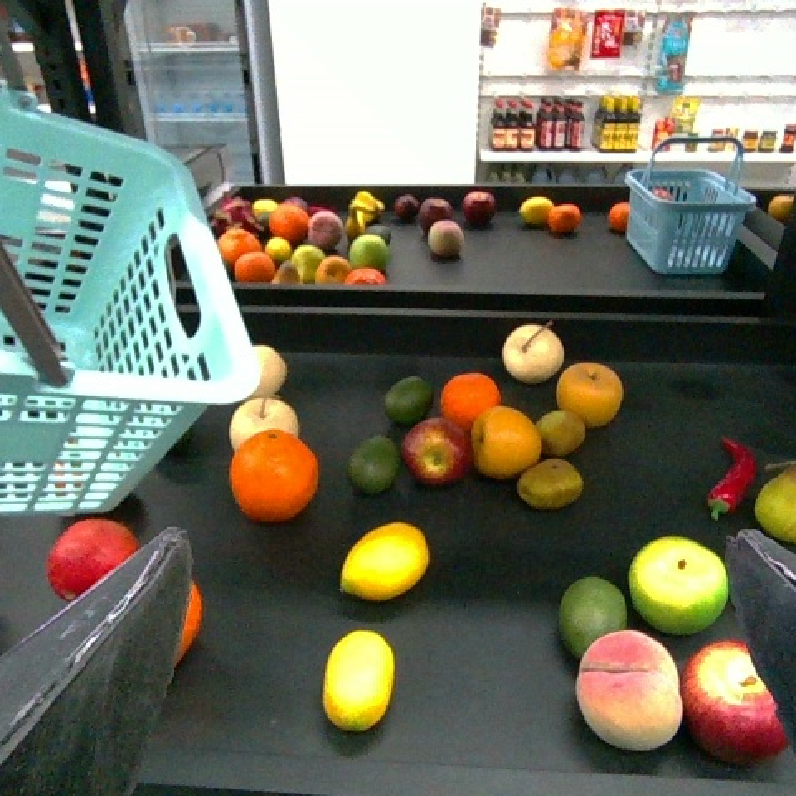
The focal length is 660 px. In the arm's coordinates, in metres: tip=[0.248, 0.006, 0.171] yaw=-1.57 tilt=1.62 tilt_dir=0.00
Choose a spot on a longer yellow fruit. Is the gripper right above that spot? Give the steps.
Longer yellow fruit: pixel (360, 679)
Spot straight below the gripper: below the image
Gap right in the image ~ -0.049 m
Gap up in the image ~ 0.274 m
Image right, in the arm's axes = (cos(yaw), sin(yaw)) = (cos(-1.57), sin(-1.57)) = (0.001, -1.000)
Image up, in the arm's axes = (-sin(yaw), cos(yaw)) = (1.000, 0.001)
Move = gap right * image right + gap up * image up = -0.049 * (0.001, -1.000) + 0.274 * (1.000, 0.001) = (0.274, 0.049) m
New position = tip + move = (0.248, 0.006) + (0.274, 0.049) = (0.522, 0.055) m
Length of the move = sqrt(0.274**2 + 0.049**2) = 0.278 m
Lined up (within 0.02 m)? 0.278 >= 0.02, so no
